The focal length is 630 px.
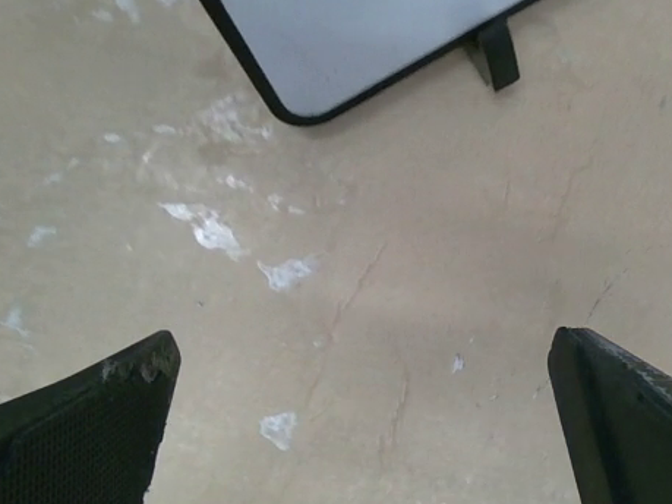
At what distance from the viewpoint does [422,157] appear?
282mm

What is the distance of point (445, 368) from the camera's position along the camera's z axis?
0.286 metres

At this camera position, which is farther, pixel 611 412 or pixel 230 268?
pixel 230 268

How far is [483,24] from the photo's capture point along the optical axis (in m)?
0.251

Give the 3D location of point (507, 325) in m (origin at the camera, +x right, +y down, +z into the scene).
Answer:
(0.079, 0.034, 0.284)

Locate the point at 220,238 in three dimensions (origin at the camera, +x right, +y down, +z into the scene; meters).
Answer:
(-0.050, -0.006, 0.284)

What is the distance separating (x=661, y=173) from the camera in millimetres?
281

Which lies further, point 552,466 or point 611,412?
point 552,466

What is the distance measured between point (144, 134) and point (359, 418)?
15.7cm

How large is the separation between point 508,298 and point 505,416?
5.5cm

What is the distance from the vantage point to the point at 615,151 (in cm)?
28.1

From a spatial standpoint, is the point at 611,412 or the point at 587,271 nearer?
the point at 611,412

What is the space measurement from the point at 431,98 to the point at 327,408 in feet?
0.482

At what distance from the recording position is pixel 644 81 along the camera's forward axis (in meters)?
0.279

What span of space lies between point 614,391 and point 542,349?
0.178 m

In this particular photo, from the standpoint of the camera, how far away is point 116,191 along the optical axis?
0.284 m

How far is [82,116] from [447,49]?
0.159 metres

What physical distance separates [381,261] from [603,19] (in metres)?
0.153

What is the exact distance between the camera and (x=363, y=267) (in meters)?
0.284

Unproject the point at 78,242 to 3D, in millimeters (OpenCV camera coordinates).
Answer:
(-110, -4, 285)

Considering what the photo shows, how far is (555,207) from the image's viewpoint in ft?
0.925
